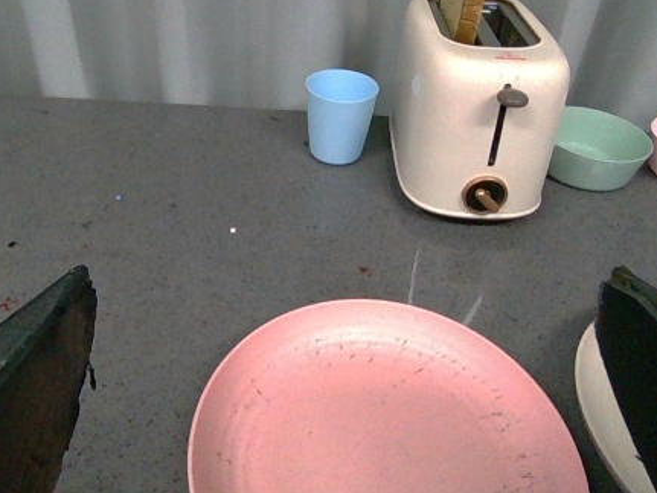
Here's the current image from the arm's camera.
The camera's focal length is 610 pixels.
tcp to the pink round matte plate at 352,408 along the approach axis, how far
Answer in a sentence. The along-axis distance from the fingertips to the pink round matte plate at 352,408 works out to 0.192 m.
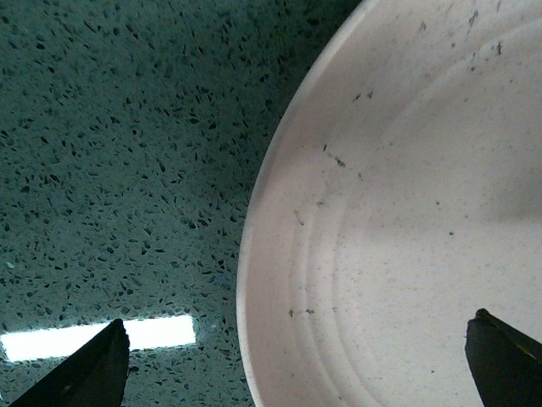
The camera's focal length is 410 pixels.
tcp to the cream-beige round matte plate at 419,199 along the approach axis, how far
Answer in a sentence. The along-axis distance from the fingertips to the cream-beige round matte plate at 419,199 works out to 0.043 m.
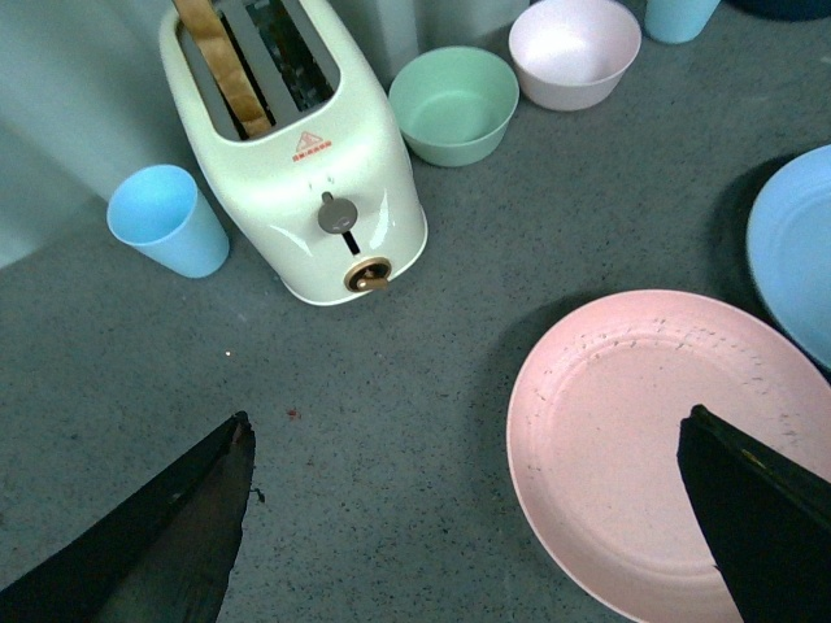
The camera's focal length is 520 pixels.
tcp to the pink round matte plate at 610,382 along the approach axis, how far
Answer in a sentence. The along-axis distance from the fingertips to the pink round matte plate at 610,382 works out to 0.237 m.
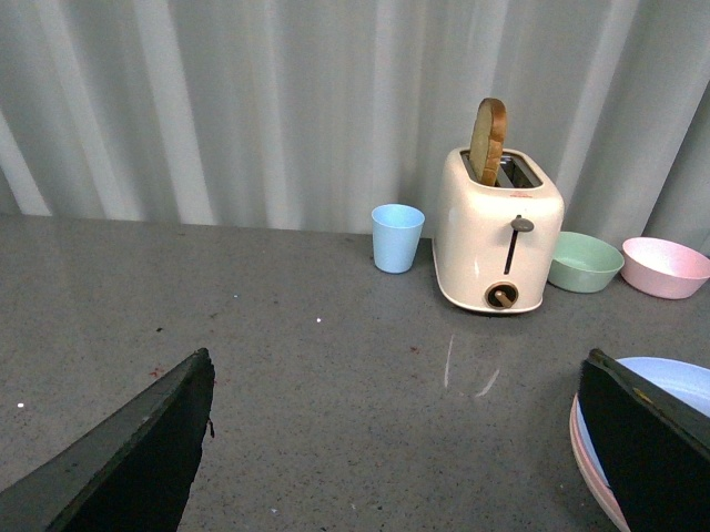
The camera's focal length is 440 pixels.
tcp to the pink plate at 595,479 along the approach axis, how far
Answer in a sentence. The along-axis distance from the fingertips to the pink plate at 595,479 works out to 0.145 m.
